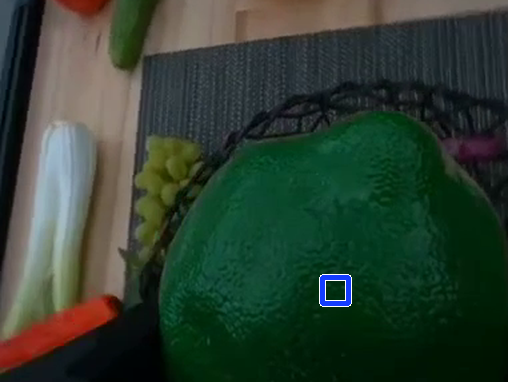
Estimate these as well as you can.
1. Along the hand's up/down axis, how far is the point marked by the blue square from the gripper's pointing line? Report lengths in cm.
Up: 2.5 cm.
